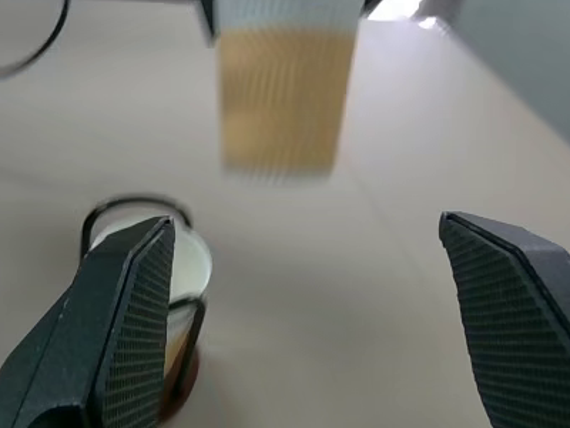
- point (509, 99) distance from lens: 92.8 centimetres
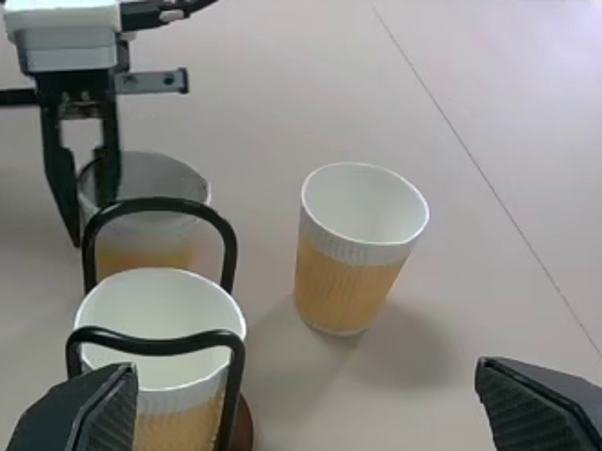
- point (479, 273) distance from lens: 51.2 centimetres
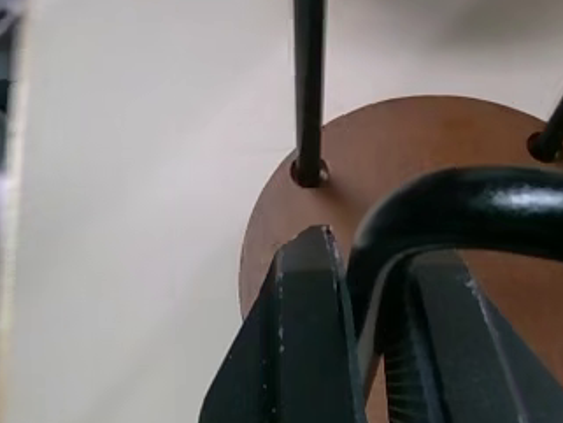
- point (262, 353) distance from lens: 7.2 centimetres
